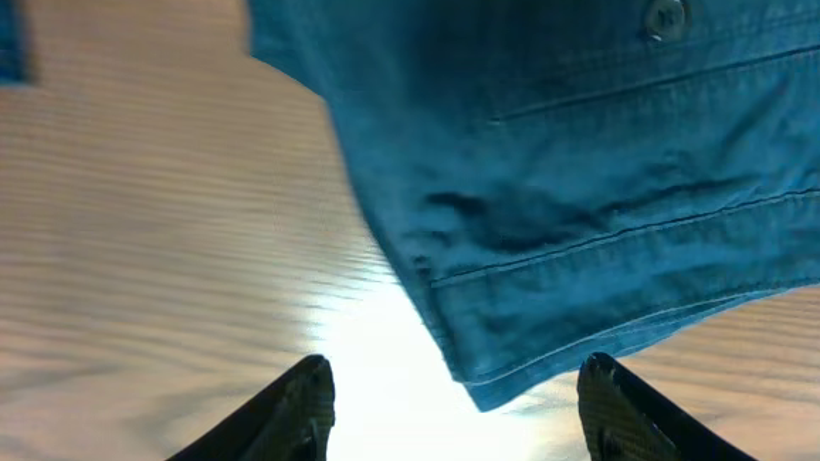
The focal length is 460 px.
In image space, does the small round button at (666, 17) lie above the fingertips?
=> Yep.
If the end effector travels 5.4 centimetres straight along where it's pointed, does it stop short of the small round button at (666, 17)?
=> Yep
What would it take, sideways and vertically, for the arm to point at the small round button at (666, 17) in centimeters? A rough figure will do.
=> Go 8 centimetres to the right and 6 centimetres up.
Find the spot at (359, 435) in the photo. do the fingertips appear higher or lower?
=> The fingertips are higher in the photo.
